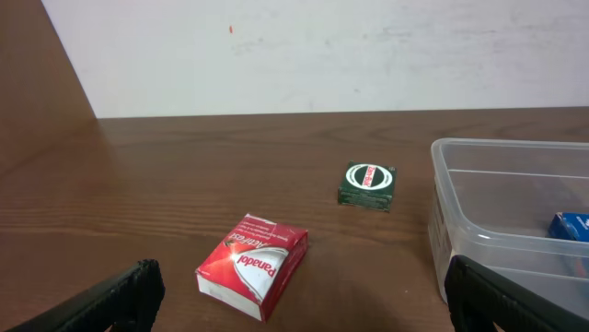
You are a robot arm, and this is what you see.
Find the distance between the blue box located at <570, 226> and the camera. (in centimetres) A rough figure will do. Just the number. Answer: 28
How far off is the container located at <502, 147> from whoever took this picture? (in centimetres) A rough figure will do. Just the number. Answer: 29
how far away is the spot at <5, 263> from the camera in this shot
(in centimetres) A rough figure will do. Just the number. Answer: 33
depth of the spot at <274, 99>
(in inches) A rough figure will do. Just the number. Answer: 24
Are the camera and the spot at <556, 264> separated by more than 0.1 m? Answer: Yes.
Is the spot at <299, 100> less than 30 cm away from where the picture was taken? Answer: No.
